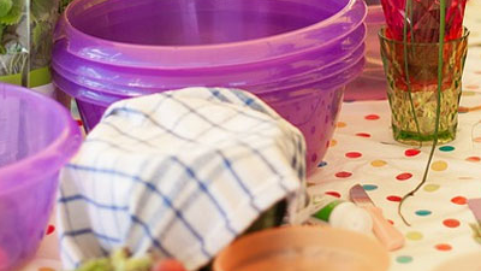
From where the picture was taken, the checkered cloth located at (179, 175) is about 113.0 cm away.
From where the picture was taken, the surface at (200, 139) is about 116.1 cm away.
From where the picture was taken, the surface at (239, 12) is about 143.1 cm away.
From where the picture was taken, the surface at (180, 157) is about 113.5 cm away.
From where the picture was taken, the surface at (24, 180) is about 114.5 cm away.
